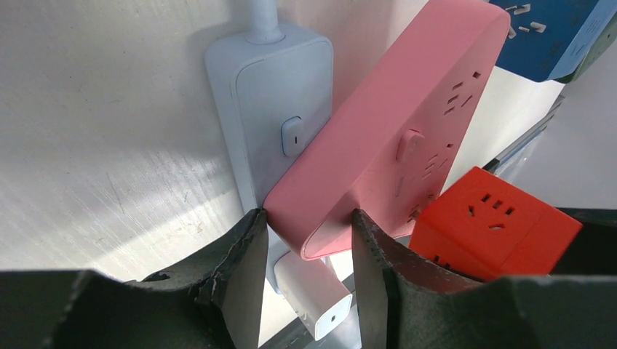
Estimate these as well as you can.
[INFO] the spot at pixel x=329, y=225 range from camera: 13.4 centimetres.
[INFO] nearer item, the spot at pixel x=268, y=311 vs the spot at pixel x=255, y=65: The spot at pixel x=255, y=65.
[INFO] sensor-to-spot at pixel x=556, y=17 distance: 19.9 centimetres.
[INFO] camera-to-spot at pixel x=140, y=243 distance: 14.1 centimetres.
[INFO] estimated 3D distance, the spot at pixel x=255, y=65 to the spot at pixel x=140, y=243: 9.8 centimetres.
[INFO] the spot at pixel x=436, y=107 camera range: 13.3 centimetres.
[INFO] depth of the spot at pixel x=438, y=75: 12.1 centimetres.
